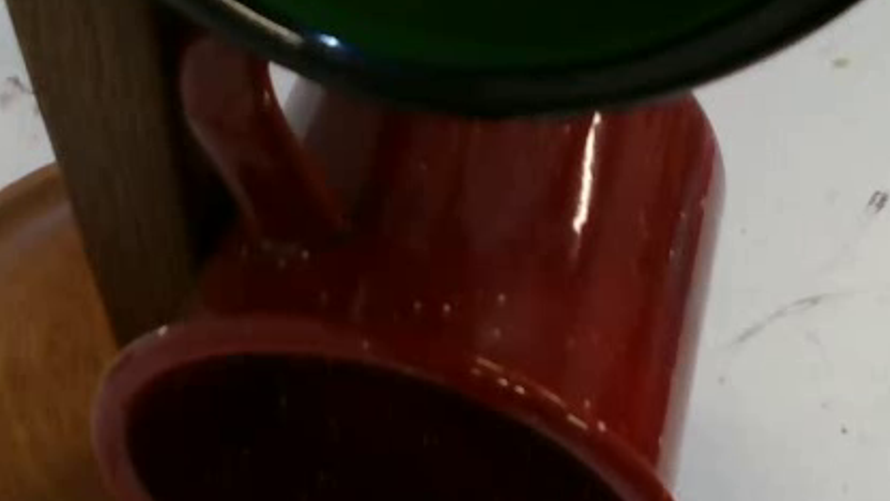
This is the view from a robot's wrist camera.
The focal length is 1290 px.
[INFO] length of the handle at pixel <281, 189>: 3.4 centimetres
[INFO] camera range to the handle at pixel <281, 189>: 18.9 centimetres
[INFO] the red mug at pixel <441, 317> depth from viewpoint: 18.4 centimetres
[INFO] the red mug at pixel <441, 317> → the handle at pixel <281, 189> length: 3.1 centimetres
